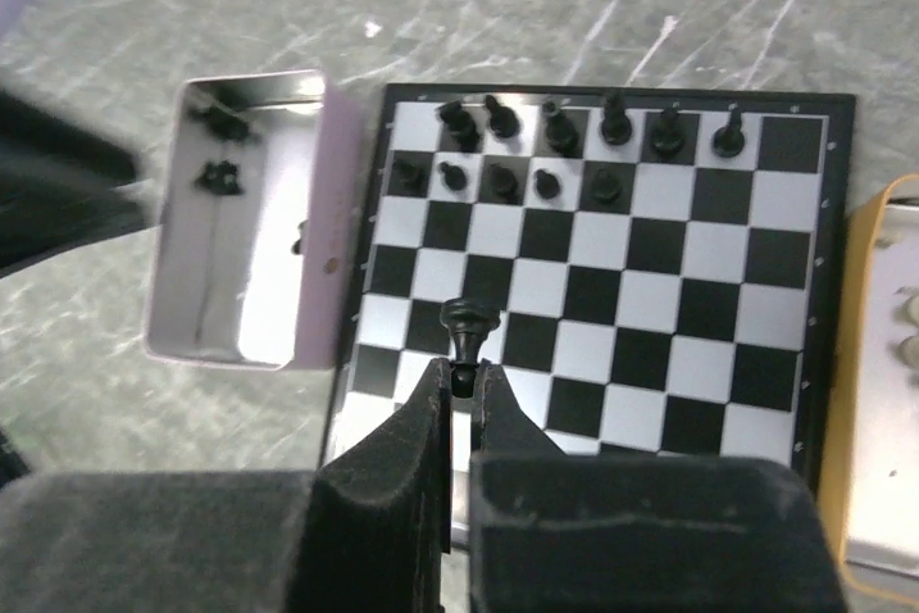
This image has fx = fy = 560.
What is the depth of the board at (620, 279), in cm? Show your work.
Real size ~ 27.9 cm
Edge pixels: (357, 266), (838, 290)
Apparent size = sqrt((838 - 357)**2 + (290 - 266)**2) = 482 px
Distance = focal length * real size / apparent size = 560 * 27.9 / 482 = 32.4 cm
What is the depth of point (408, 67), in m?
0.39
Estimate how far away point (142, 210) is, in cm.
19.3
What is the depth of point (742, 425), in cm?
29.1
